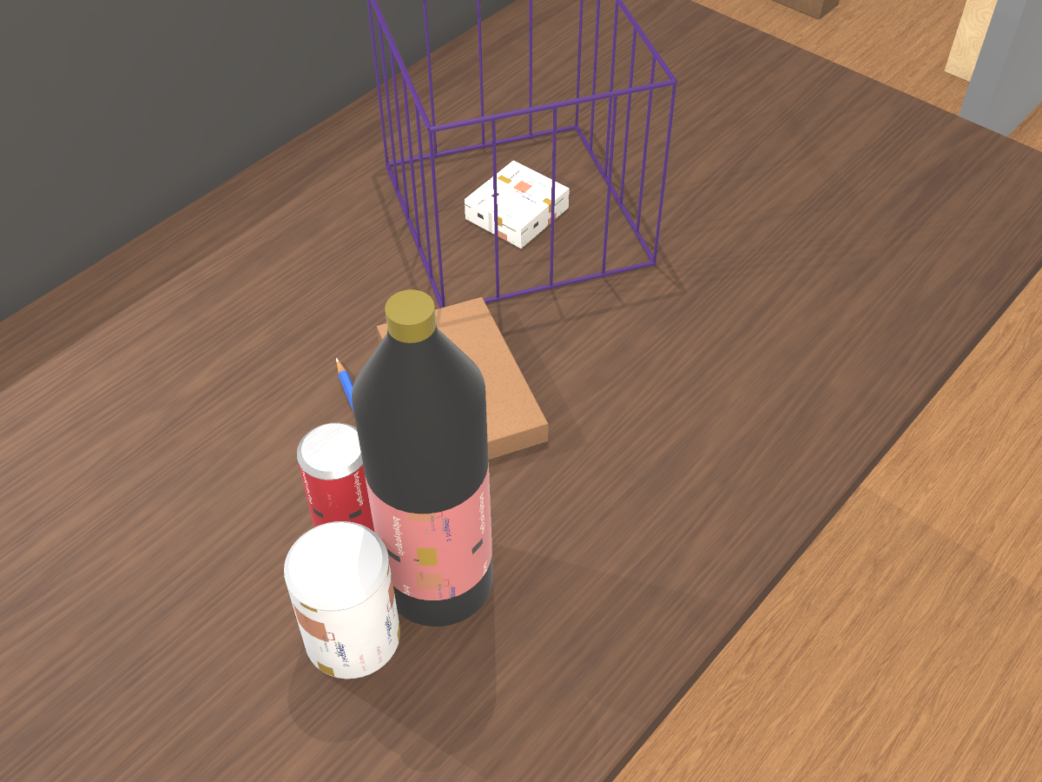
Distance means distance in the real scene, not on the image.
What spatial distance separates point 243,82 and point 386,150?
164 millimetres

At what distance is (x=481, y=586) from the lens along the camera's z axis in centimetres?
90.4

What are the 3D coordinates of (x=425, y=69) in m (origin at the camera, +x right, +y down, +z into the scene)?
(-0.116, -0.388, 1.404)

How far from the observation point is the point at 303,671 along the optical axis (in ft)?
2.918

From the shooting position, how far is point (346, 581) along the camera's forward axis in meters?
0.814

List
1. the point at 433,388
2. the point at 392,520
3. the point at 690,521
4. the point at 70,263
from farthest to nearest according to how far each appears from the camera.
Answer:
the point at 70,263 > the point at 690,521 > the point at 392,520 > the point at 433,388

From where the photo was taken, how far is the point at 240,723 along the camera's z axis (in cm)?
86.2

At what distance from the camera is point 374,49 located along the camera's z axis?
1170mm

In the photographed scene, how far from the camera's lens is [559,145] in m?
1.307

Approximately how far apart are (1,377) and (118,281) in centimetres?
15.1

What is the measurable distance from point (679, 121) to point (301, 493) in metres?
0.640

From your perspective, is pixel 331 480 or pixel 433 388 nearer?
pixel 433 388

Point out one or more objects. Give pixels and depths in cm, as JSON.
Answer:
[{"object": "box", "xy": [517, 203], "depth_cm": 120.0}]

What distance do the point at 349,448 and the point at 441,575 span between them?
11.5 centimetres

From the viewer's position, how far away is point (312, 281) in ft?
3.829

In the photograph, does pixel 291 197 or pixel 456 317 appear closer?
pixel 456 317

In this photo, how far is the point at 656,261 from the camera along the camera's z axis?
1.175 meters

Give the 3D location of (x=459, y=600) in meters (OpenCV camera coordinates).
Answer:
(-0.047, 0.161, 0.893)
